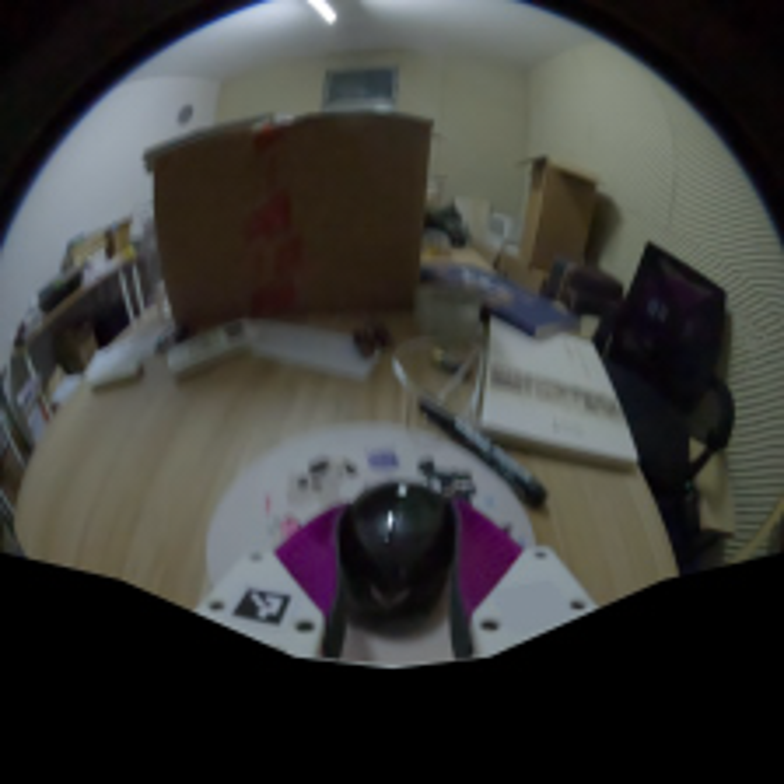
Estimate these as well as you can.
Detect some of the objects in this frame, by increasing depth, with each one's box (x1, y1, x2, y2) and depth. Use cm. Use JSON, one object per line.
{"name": "round white mat", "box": [206, 424, 536, 584], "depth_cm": 20.9}
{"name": "black marker pen", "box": [420, 399, 546, 508], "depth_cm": 21.3}
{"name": "white book", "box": [480, 318, 637, 466], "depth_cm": 29.7}
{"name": "brown cardboard box", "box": [147, 112, 430, 329], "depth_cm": 34.9}
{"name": "white power strip", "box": [168, 322, 248, 378], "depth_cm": 35.8}
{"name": "white power strip", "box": [248, 318, 378, 382], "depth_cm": 37.2}
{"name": "blue book", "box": [420, 262, 578, 340], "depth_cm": 47.1}
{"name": "brown cardboard box", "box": [511, 158, 598, 284], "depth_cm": 141.0}

